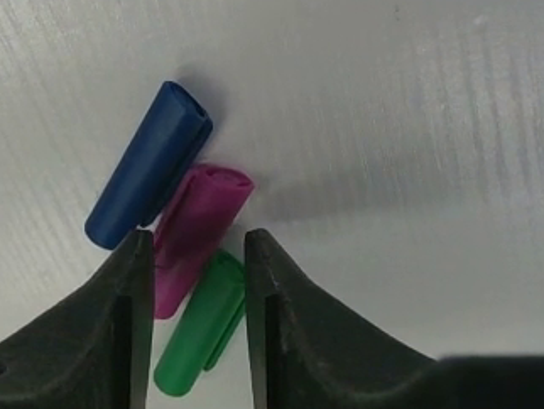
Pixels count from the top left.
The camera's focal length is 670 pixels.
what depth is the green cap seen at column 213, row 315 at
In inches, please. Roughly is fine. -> 6 inches.
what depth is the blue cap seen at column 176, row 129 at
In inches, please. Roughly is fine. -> 6 inches.
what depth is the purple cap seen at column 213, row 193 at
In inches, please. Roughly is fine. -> 6 inches.
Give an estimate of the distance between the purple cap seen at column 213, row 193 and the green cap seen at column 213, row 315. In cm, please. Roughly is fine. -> 3 centimeters.
